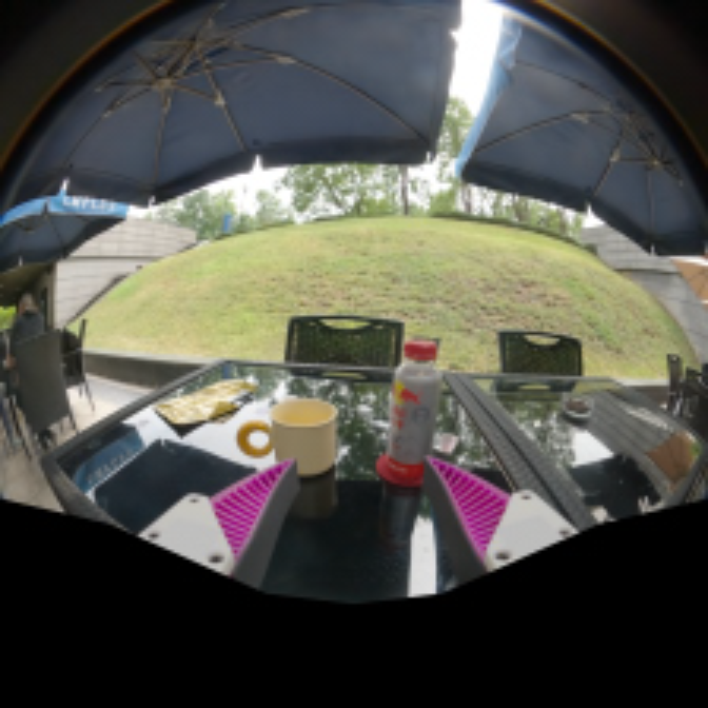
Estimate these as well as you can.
> What's the distance from my viewpoint to the spot at (x=339, y=235)?
419 cm
> Tell me the depth offset from the spot at (x=352, y=523) to the spot at (x=137, y=260).
396 cm
> So how far away from us is the spot at (x=579, y=365) in this picture?
93 cm
> Find the distance between the spot at (x=384, y=323) and the camera.
114 cm
> Looking at this photo, would you say the spot at (x=225, y=384) is nearer to the camera than the spot at (x=273, y=181)? Answer yes or no.
Yes
> Measure the straight-line distance from the spot at (x=225, y=384) to the spot at (x=137, y=260).
596 cm
